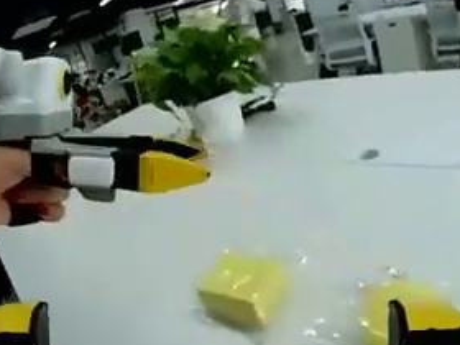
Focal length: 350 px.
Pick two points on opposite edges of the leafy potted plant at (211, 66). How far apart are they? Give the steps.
Physical size ~ 24.9 cm
Endpoints: (184, 106), (237, 29)
Size in pixels = sqrt((237 - 184)**2 + (106 - 29)**2) = 93 px
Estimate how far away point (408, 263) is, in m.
0.342
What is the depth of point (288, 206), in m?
0.552
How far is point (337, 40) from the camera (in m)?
3.305
